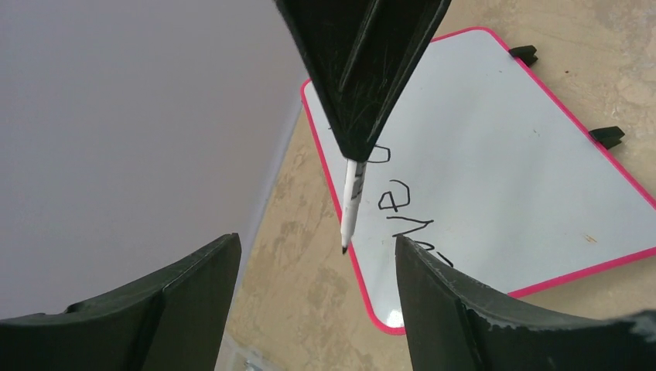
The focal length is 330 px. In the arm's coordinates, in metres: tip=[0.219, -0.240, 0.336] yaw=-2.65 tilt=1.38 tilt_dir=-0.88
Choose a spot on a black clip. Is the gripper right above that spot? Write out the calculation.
Black clip: pixel (606, 135)
Going straight down, the gripper lands at: (533, 304)
Gap right in the picture ≈ 0.112 m
Gap up in the picture ≈ 0.151 m
Picture right, in the arm's axes = (cos(yaw), sin(yaw)) = (cos(-2.65), sin(-2.65)) = (-0.882, -0.472)
Picture up, in the arm's axes = (-sin(yaw), cos(yaw)) = (0.472, -0.882)
Move = gap right × picture right + gap up × picture up = 0.112 × (-0.882, -0.472) + 0.151 × (0.472, -0.882) = (-0.028, -0.186) m
Target = tip + move = (0.219, -0.240) + (-0.028, -0.186) = (0.191, -0.426) m
Length of the move = √((-0.028)² + (-0.186)²) = 0.188 m
Lined up (within 0.02 m)? 0.188 ≥ 0.02, so no
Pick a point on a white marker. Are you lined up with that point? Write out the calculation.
White marker: pixel (356, 168)
Going straight down, the gripper lands at: (533, 304)
Gap right in the picture ≈ 0.014 m, after correcting for the viewing angle (in raw pixels, the point is left of the landing spot)
Gap up in the picture ≈ 0.038 m
Picture right, in the arm's axes = (cos(yaw), sin(yaw)) = (cos(-2.65), sin(-2.65)) = (-0.882, -0.472)
Picture up, in the arm's axes = (-sin(yaw), cos(yaw)) = (0.472, -0.882)
Move = gap right × picture right + gap up × picture up = 0.014 × (-0.882, -0.472) + 0.038 × (0.472, -0.882) = (0.006, -0.040) m
Target = tip + move = (0.219, -0.240) + (0.006, -0.040) = (0.225, -0.280) m
Length of the move = √(0.006² + (-0.040)²) = 0.040 m
Lined up (within 0.02 m)? 0.040 ≥ 0.02, so no
